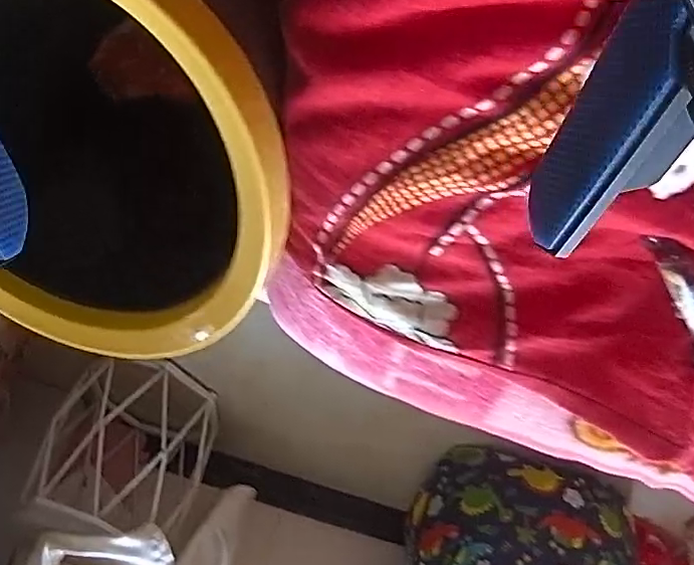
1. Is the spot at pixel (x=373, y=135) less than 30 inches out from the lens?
Yep
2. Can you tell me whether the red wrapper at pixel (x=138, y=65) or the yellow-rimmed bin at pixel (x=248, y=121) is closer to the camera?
The yellow-rimmed bin
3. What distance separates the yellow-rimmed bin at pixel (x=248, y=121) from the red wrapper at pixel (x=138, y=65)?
10.6 inches
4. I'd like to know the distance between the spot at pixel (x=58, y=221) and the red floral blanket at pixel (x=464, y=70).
11.8 inches
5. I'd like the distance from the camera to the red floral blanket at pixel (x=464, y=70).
8.8 inches
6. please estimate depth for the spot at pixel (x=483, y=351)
12.3 inches
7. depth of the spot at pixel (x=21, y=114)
15.4 inches
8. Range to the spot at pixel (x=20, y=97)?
15.3 inches
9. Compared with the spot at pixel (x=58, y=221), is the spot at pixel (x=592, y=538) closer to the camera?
Nope
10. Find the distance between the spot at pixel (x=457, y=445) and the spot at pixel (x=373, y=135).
44.5 inches
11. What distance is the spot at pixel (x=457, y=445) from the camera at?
50.8 inches
